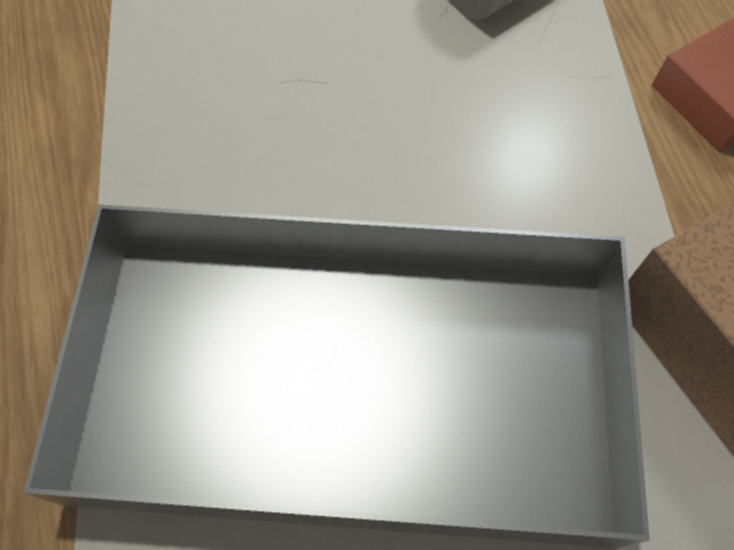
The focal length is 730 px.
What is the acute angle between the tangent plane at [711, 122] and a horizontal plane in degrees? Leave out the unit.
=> 90
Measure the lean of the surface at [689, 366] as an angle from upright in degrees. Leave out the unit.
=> 0
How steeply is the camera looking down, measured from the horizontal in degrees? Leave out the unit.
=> 66
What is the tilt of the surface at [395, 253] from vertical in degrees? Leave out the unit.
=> 0
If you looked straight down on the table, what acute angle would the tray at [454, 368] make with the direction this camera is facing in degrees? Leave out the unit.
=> 85
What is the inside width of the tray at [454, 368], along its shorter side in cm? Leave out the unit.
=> 11
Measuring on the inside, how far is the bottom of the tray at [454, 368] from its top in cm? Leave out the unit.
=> 3
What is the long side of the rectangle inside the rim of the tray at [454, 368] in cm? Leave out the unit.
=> 22
